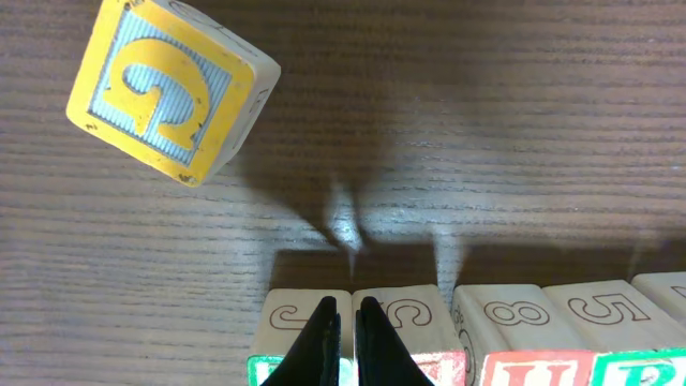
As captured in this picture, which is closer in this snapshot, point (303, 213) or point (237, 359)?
point (303, 213)

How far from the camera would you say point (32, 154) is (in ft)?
0.343

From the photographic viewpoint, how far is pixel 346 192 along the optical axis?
10.9 centimetres

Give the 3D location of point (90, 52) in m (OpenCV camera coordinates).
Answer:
(-0.049, -0.027, 0.066)

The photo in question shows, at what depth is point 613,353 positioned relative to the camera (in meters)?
0.094

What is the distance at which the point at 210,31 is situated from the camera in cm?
7.1

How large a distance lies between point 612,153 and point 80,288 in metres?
0.182

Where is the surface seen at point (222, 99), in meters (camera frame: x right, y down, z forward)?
(-0.024, -0.019, 0.069)

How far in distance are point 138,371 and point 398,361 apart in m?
0.123

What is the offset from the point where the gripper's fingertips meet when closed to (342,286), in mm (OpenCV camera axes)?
(0, -1, 26)

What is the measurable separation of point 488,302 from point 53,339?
15.9 centimetres

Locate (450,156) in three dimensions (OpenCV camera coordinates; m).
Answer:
(0.032, -0.011, 0.105)

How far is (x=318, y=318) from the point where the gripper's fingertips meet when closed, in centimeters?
1.6

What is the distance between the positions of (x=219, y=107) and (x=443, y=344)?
8.2 centimetres

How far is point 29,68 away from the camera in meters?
0.096

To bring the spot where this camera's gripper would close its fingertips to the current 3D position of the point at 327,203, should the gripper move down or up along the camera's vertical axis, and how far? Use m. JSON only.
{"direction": "up", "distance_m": 0.031}

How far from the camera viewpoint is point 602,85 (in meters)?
0.097

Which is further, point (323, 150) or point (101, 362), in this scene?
point (101, 362)

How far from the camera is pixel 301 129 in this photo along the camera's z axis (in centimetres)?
10.2

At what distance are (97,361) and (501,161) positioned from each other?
0.165 metres

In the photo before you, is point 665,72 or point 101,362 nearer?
point 665,72

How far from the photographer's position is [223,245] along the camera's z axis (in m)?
0.116

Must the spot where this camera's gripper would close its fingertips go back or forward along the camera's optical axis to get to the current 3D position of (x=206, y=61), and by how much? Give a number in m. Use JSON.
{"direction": "back", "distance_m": 0.029}

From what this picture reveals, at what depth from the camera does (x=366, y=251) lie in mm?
117

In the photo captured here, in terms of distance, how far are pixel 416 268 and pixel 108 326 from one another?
115mm
